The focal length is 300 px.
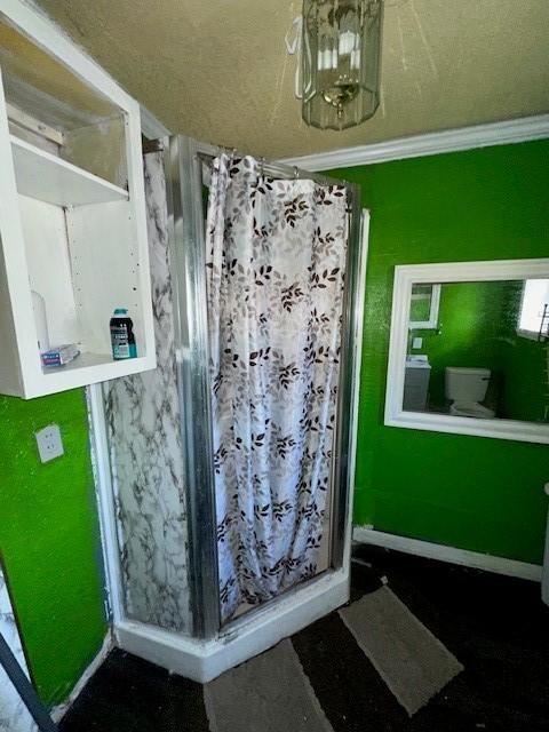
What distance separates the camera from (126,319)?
93 cm

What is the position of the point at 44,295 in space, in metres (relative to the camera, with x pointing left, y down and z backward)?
(0.68, -0.21, -0.90)

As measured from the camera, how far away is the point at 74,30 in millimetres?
987

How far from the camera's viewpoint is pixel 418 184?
1671 millimetres

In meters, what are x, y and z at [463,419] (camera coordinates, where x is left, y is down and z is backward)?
(-1.08, 0.30, -1.73)

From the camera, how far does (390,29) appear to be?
971mm

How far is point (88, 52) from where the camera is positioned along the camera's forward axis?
1084 millimetres

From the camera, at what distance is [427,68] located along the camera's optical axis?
112 centimetres

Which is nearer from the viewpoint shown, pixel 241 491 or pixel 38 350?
pixel 38 350

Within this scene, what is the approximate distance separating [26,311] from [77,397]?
60 cm

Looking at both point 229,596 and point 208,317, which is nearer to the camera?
point 208,317

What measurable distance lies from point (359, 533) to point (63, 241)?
2.23m

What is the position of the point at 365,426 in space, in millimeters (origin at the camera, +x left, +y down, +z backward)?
(-584, 386, -1959)

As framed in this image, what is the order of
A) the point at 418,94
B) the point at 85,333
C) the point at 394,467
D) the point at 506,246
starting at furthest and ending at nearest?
the point at 394,467
the point at 506,246
the point at 418,94
the point at 85,333

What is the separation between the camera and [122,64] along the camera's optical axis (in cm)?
112

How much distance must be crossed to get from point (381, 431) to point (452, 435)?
0.39 meters

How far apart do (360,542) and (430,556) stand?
42 cm

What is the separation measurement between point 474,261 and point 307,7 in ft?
4.59

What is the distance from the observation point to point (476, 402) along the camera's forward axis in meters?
1.74

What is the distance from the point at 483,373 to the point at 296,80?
167cm

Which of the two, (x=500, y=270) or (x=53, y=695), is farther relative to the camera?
(x=500, y=270)

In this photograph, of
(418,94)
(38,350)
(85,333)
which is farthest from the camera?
(418,94)

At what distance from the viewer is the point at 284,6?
2.91 feet
